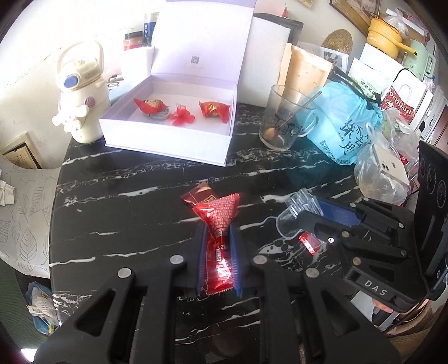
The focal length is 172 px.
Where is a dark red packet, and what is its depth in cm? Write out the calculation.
Pixel: (199, 195)
Edges: (188, 204), (211, 189)
Apparent size = √((211 − 188)² + (204 − 189)²) = 27 px
True size ≈ 3.9 cm
Distance from the camera = focal length × true size ÷ apparent size = 172 × 3.9 ÷ 27 = 24.8 cm
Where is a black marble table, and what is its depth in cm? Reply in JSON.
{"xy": [125, 212], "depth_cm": 20.0}
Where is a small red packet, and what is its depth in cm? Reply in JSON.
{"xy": [309, 243], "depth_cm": 20.4}
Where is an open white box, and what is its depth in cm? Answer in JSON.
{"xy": [174, 133], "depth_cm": 23.4}
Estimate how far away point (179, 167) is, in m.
0.26
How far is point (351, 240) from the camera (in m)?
0.09
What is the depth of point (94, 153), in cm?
25.0
